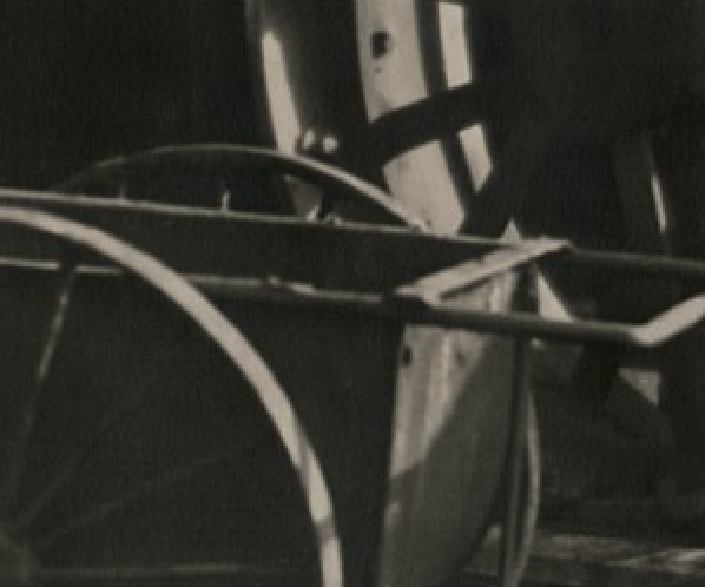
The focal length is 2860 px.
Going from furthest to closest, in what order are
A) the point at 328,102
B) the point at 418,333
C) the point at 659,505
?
the point at 328,102
the point at 659,505
the point at 418,333

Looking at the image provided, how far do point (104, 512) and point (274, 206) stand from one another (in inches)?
132

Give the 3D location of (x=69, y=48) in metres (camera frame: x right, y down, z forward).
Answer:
(-0.80, -0.70, 8.11)

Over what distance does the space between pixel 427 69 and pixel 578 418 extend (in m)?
1.35

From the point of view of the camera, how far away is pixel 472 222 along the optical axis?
6.68m

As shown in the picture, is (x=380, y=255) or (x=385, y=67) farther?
(x=385, y=67)

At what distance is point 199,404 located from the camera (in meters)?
4.39

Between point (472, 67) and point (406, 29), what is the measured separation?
1.34 feet

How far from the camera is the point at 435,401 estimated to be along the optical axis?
14.9 feet

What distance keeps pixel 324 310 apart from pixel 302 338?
0.34 ft

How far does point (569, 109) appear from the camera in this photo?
21.0 ft

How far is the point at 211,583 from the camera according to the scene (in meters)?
4.54

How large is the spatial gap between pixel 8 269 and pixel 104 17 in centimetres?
366

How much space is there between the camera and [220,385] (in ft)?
14.3

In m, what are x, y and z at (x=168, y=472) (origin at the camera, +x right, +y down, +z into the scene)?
(-0.28, 0.28, 4.41)

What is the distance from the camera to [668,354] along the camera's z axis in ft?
20.1

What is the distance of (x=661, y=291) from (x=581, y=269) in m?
0.88

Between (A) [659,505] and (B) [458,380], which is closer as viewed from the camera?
(B) [458,380]

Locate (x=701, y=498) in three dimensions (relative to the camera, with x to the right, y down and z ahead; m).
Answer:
(0.71, 0.42, 5.86)

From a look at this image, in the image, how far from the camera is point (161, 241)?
517cm

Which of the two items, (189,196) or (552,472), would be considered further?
(189,196)

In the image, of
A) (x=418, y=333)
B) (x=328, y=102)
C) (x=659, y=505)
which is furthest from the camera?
(x=328, y=102)

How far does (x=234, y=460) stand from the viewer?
443 cm
